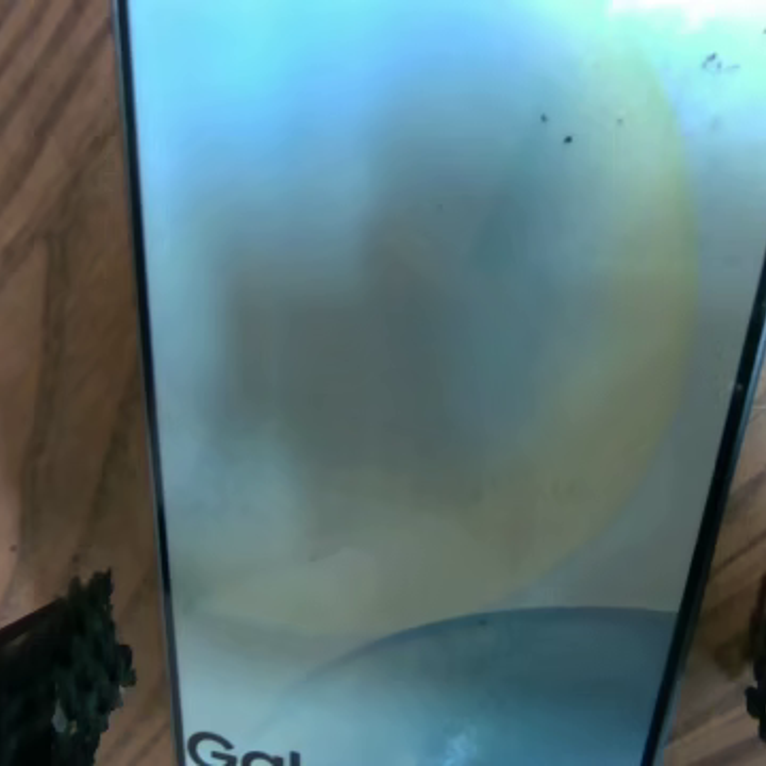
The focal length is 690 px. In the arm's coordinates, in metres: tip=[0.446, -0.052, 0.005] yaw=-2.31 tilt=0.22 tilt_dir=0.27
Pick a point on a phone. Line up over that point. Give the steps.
Phone: at (469, 188)
Where the gripper would land: (437, 629)
Error right in the picture ≈ 0.003 m
Error up in the picture ≈ 0.059 m
Picture right, in the arm's axes = (cos(yaw), sin(yaw)) = (cos(-2.31), sin(-2.31)) = (-0.674, -0.739)
Picture up, in the arm's axes = (-sin(yaw), cos(yaw)) = (0.739, -0.674)
Move = error right × picture right + error up × picture up = 0.003 × (-0.674, -0.739) + 0.059 × (0.739, -0.674) = (0.042, -0.042) m
New position = tip + move = (0.446, -0.052) + (0.042, -0.042) = (0.488, -0.094) m
Length of the move = √(0.042² + (-0.042)²) = 0.059 m
Lined up before moving (within 0.02 m)? 0.059 ≥ 0.02, so no
